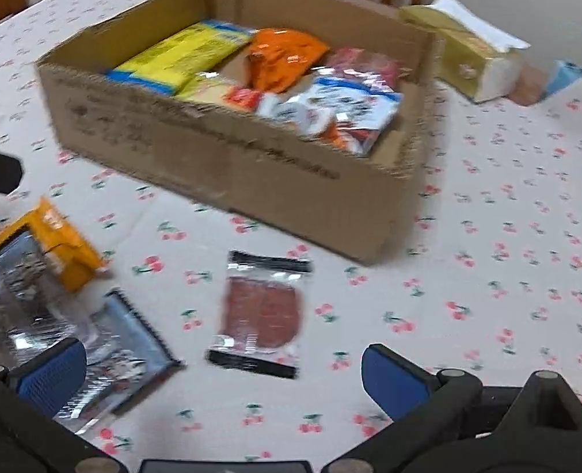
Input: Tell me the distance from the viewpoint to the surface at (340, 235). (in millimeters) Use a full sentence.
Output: The surface at (340, 235) sits 255 mm from the camera.
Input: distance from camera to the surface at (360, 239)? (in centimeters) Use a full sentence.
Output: The z-distance from the camera to the surface at (360, 239) is 25.3 cm.
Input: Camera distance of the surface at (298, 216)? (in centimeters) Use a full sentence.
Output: The range from the camera to the surface at (298, 216) is 25.7 cm.
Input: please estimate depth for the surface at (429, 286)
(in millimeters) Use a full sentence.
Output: The surface at (429, 286) has a depth from the camera of 267 mm.
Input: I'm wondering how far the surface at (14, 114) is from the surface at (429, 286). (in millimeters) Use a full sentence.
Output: The surface at (429, 286) and the surface at (14, 114) sit about 369 mm from each other.
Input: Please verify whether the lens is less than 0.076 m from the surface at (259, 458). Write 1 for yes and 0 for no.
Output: 0
